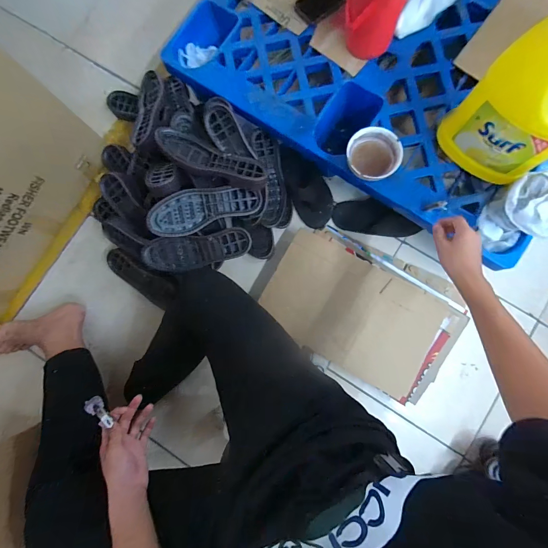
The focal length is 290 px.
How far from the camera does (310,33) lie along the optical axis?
2.331ft

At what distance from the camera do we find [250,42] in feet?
2.395

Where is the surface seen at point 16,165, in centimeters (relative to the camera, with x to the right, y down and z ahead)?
(-54.6, -23.0, 61.5)

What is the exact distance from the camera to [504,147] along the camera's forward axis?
55.4 cm

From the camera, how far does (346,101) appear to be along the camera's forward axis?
731 mm

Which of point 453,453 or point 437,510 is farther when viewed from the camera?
point 453,453

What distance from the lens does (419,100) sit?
0.706 metres

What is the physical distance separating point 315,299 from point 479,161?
46.4 cm

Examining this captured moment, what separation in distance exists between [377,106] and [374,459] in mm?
740

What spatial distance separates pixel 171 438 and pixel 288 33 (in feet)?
3.491

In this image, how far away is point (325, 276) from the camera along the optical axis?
738 millimetres

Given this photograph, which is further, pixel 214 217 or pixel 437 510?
pixel 214 217

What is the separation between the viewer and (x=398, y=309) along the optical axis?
2.374 feet

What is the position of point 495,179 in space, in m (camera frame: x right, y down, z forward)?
(0.479, -0.204, 0.627)

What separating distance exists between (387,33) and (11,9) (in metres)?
1.245

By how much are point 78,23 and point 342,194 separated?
1232mm

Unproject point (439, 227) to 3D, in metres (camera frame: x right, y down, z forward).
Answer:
(0.312, -0.087, 0.547)

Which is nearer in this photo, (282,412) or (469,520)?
(469,520)

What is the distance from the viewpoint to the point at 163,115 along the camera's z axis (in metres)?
0.733

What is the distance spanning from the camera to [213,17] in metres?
0.754

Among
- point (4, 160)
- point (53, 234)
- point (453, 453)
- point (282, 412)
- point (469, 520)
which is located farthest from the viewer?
point (53, 234)

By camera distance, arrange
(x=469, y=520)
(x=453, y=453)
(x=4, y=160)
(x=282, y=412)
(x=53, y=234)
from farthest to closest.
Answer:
(x=53, y=234) → (x=453, y=453) → (x=4, y=160) → (x=282, y=412) → (x=469, y=520)

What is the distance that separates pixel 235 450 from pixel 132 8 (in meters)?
1.572
